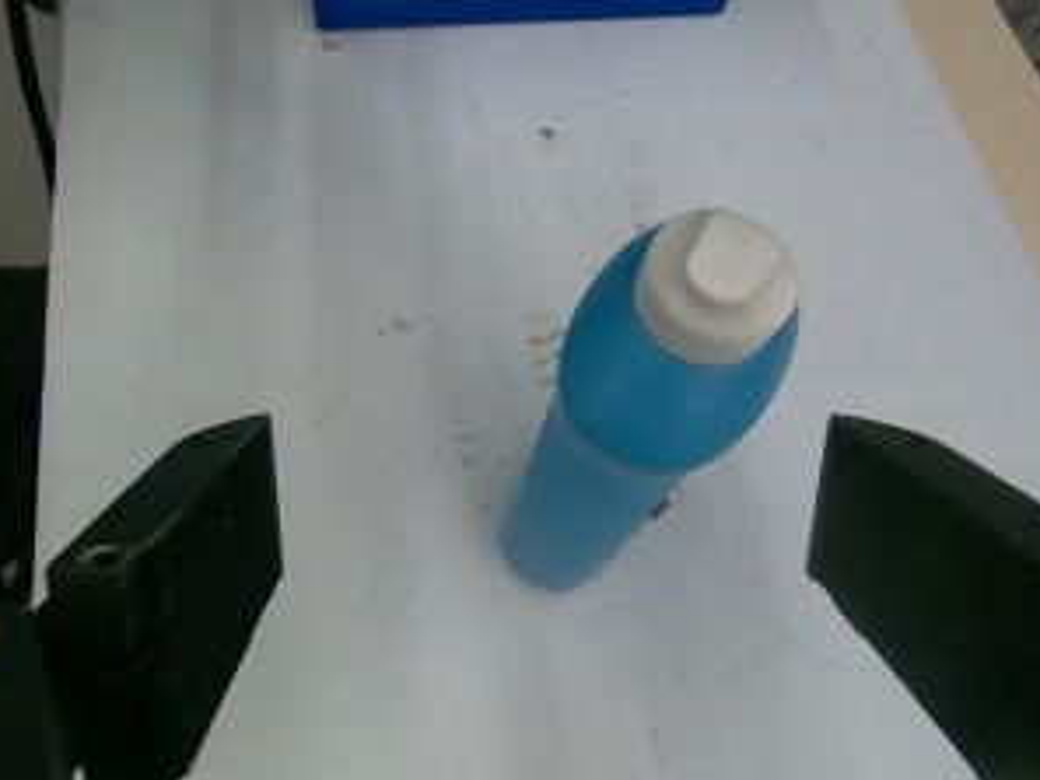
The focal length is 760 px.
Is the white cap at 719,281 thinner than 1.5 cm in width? No
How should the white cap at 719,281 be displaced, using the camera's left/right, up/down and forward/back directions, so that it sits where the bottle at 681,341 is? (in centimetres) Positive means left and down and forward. +0.5, +1.1, +1.1
